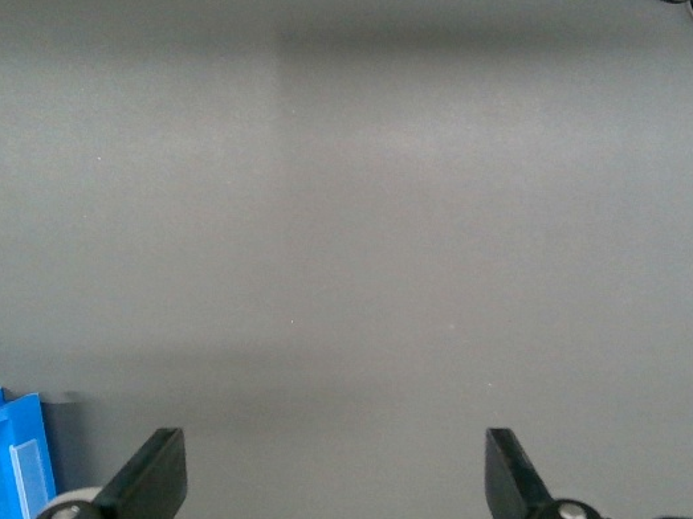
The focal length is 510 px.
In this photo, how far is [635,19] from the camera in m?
0.567

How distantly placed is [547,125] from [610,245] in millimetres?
160

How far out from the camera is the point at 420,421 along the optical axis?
2.061 feet

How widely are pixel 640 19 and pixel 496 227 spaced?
28.1cm

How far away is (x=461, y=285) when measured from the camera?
2.000 feet

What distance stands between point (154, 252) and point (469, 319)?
15.25 inches

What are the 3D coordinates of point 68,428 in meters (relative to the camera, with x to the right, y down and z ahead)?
(-0.351, 0.213, 0.646)

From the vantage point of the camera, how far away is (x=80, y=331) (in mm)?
632

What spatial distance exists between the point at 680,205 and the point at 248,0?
552mm

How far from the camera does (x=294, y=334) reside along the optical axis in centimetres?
62.4

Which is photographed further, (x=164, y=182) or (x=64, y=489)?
(x=64, y=489)

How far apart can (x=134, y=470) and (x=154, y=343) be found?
1.768 feet

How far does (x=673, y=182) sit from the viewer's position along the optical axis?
58.5cm

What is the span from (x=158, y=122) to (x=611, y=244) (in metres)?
0.551

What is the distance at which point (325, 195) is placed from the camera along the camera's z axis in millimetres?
606

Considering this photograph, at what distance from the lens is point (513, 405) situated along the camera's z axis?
62.3cm

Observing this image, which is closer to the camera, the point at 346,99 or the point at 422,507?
the point at 346,99

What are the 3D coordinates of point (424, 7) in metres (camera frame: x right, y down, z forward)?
(0.088, -0.285, 0.577)

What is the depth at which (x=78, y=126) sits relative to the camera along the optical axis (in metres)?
0.605

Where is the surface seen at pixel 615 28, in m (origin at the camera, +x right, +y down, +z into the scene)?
(0.303, -0.261, 0.569)

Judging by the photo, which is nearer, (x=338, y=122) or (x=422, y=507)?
(x=338, y=122)
